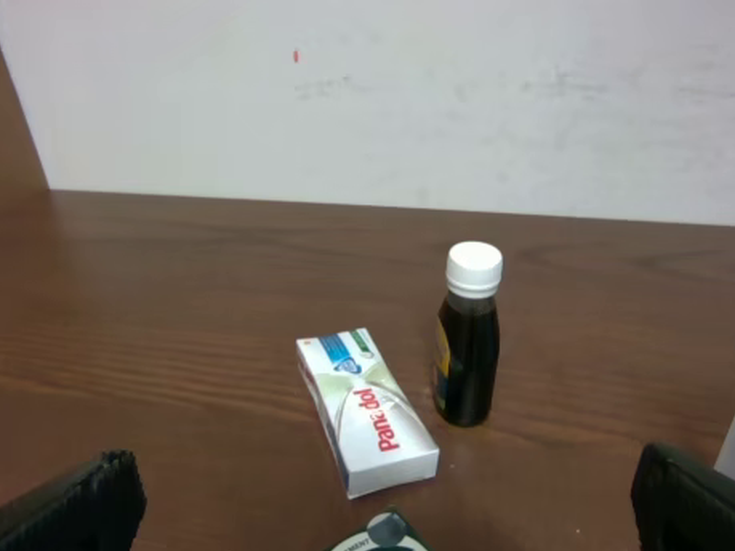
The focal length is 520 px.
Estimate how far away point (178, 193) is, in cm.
63.2
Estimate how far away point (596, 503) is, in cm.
27.7
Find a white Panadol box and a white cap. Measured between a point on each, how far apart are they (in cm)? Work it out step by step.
White Panadol box: pixel (380, 441), depth ≈ 27.6 cm
White cap: pixel (476, 258), depth ≈ 27.6 cm
Offset across the image ≈ 10.9 cm
Depth offset = 27.6 - 27.6 = 0.0 cm
Distance = √(offset across the image² + depth offset²) = √(10.9² + 0.0²) = 10.9 cm
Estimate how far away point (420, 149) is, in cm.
55.9
